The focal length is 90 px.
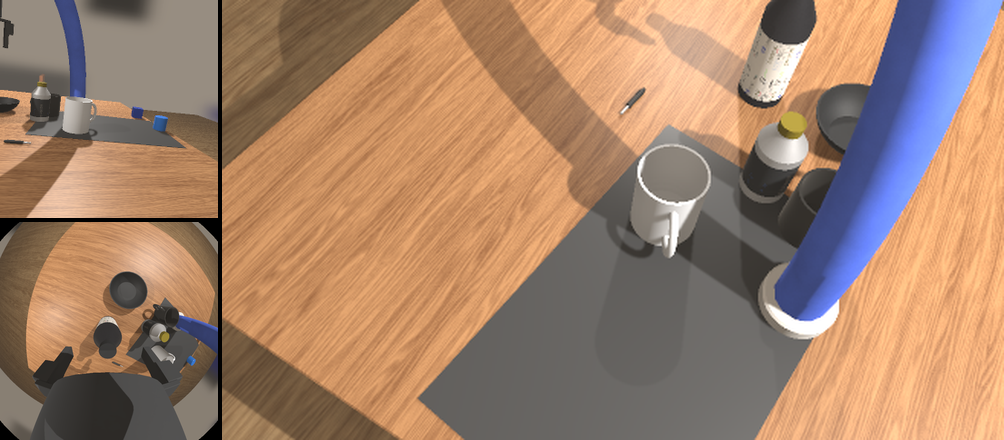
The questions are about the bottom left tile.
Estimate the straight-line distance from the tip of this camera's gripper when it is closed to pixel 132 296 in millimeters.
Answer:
255

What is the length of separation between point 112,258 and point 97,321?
0.863ft

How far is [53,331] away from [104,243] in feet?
1.46

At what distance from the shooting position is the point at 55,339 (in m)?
0.35

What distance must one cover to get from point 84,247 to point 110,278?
0.19 meters

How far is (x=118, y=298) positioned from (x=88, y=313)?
124 mm

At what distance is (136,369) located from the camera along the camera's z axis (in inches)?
15.99

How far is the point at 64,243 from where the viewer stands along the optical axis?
0.712ft

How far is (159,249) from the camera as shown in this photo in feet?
0.76

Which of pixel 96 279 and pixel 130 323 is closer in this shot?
pixel 96 279

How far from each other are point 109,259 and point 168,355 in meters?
0.44

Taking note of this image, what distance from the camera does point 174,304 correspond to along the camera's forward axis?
0.31 m

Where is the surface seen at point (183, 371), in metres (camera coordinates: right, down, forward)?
(1.903, 1.048, 1.490)

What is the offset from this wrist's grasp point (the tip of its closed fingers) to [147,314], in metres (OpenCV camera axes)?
(0.158, -0.098, 0.202)

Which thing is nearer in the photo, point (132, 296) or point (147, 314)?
point (132, 296)

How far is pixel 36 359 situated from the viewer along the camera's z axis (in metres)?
0.39

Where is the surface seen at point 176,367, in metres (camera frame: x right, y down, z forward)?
(0.447, 0.237, 0.421)

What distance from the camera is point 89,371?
0.40 m

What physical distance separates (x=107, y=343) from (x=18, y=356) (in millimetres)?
2654

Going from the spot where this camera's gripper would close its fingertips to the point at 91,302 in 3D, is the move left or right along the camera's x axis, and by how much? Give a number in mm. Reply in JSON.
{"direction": "left", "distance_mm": 63}

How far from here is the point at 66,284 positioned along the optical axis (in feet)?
0.93

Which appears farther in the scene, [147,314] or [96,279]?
[147,314]

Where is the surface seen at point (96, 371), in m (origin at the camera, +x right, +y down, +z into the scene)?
(-0.061, 0.203, 0.404)

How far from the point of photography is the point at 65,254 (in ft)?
0.79
